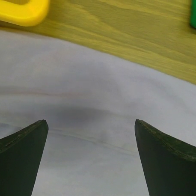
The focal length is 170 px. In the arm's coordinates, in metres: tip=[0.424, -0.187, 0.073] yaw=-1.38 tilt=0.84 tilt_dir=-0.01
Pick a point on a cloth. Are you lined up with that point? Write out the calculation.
Cloth: at (88, 107)
Spot straight below the gripper: (83, 115)
Offset right in the picture ≈ 0.006 m
Offset up in the picture ≈ 0.009 m
Picture right, in the arm's axes = (cos(yaw), sin(yaw)) = (cos(-1.38), sin(-1.38)) = (0.190, -0.982)
Picture up, in the arm's axes = (-sin(yaw), cos(yaw)) = (0.982, 0.190)
Move = offset right × picture right + offset up × picture up = 0.006 × (0.190, -0.982) + 0.009 × (0.982, 0.190) = (0.010, -0.004) m
Goal = tip + move = (0.424, -0.187) + (0.010, -0.004) = (0.434, -0.191) m
Length of the move = √(0.010² + (-0.004)²) = 0.011 m
Lined up (within 0.02 m)? 0.011 < 0.02, so yes
